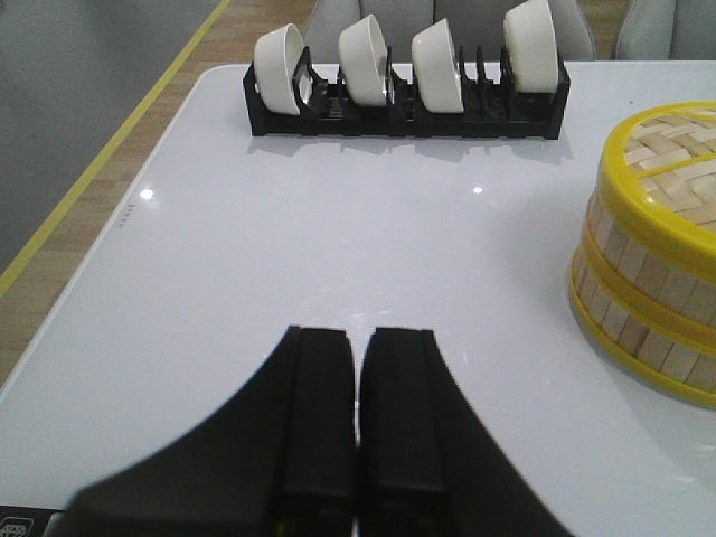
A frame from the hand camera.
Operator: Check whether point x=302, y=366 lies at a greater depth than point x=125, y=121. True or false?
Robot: False
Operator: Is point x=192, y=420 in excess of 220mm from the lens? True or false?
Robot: True
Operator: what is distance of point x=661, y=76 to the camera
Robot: Approximately 817mm
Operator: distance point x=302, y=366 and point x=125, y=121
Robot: Approximately 2564mm
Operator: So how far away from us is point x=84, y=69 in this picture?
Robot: Approximately 2143mm
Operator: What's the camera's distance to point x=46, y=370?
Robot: Approximately 474mm
